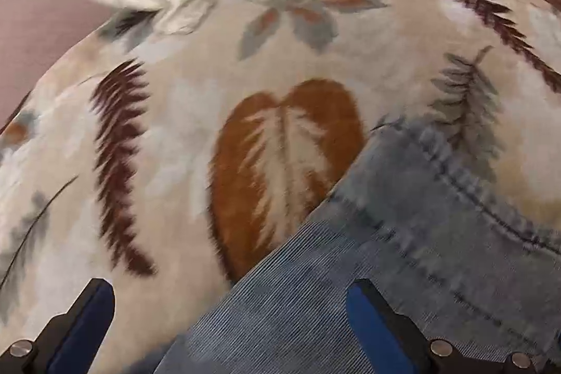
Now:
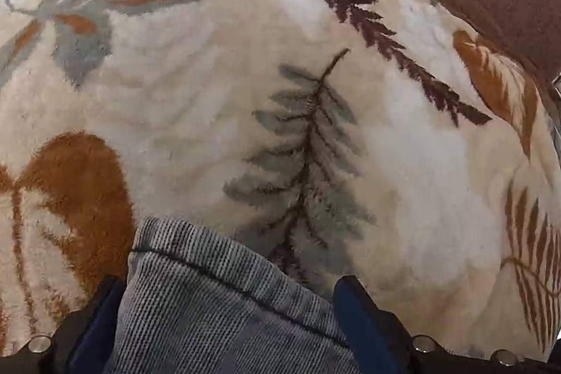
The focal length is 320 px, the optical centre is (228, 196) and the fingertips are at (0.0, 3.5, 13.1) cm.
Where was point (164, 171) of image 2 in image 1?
[380, 105]
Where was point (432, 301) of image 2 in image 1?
[543, 210]
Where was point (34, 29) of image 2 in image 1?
[274, 14]
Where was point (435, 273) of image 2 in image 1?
[546, 192]
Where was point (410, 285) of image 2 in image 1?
[527, 196]
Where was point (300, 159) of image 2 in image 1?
[460, 109]
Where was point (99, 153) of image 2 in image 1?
[339, 91]
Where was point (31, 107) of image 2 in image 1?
[285, 61]
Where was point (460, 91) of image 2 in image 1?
out of view
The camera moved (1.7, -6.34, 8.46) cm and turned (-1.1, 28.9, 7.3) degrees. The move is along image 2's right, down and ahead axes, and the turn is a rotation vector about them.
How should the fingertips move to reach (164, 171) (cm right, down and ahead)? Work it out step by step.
Same point in image 1: (380, 105)
Lens distortion: too large to triangulate
Depth ≈ 13.8 cm
Right of the camera = (x − centre x) × depth ÷ focal length = (164 − 228) × 13.8 ÷ 320 = -2.8 cm
Down from the camera = (y − centre y) × depth ÷ focal length = (171 − 196) × 13.8 ÷ 320 = -1.1 cm
Offset = (right, down, depth) − fingertips = (-2.8, -1.1, 13.8) − (0.0, 3.5, 13.1) = (-2.8, -4.6, 0.7) cm
Would the fingertips close on that exact spot? no
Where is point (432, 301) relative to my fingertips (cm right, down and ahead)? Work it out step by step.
Same point in image 1: (543, 210)
Lens distortion: too large to triangulate
Depth ≈ 12.1 cm
Right of the camera ≈ 9.5 cm
Down from the camera ≈ 4.9 cm
Offset = (right, down, depth) − fingertips = (9.5, 4.9, 12.1) − (0.0, 3.5, 13.1) = (9.5, 1.4, -1.0) cm
Would the fingertips close on that exact spot? no
